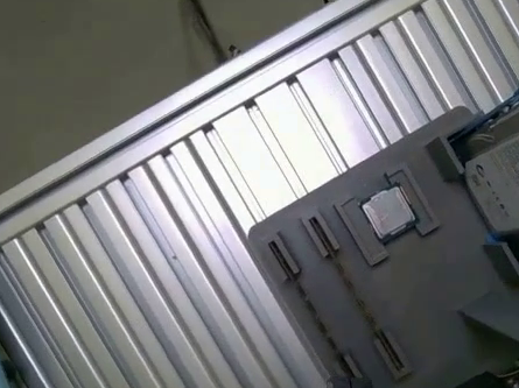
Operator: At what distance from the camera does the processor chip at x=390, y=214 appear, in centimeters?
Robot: About 35.9 cm from the camera.
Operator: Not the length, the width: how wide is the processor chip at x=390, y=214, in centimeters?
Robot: It measures about 3.4 cm.
